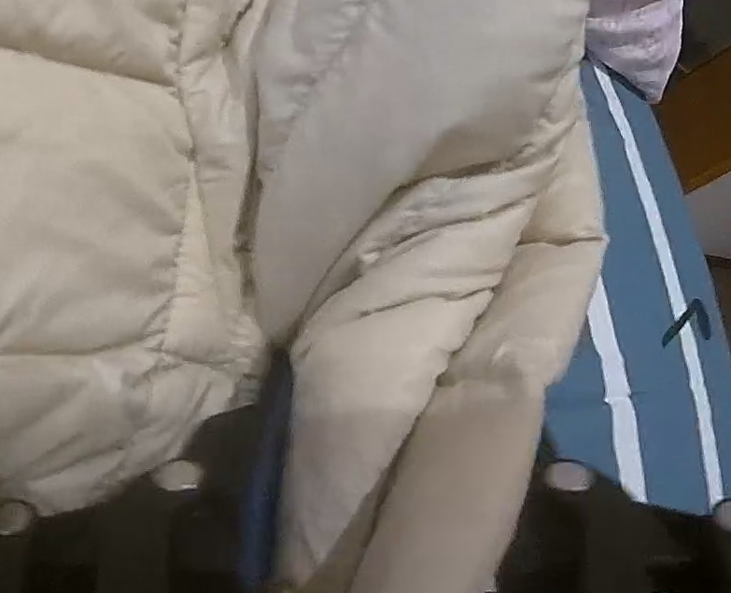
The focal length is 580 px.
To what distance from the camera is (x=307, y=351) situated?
9.5 cm

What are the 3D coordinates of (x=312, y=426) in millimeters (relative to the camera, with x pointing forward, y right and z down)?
(87, -8, 20)

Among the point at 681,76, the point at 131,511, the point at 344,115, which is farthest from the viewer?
the point at 681,76

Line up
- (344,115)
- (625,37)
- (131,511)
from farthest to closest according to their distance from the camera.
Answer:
(625,37) → (344,115) → (131,511)

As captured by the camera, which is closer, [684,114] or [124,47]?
[124,47]

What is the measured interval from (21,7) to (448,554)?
3.98 inches

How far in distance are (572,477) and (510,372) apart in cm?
1.9

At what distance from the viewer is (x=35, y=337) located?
78 mm

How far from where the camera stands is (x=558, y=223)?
10.2cm

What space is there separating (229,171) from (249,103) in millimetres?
13

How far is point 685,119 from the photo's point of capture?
1.34 metres

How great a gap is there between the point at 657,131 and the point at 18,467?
0.60 meters

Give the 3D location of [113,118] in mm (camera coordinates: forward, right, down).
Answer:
(87, -43, -29)

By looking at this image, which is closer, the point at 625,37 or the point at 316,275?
the point at 316,275

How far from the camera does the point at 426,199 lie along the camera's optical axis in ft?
0.31

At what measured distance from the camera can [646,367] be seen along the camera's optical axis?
347 millimetres

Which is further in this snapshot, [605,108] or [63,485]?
[605,108]

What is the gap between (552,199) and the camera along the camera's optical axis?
10.3 cm

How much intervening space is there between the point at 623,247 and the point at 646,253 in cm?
3.8

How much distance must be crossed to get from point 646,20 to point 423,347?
48.1cm

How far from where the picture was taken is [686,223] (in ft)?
1.58

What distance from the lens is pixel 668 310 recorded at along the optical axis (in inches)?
15.65

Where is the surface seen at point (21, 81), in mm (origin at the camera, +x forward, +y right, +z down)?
(74, -54, -32)
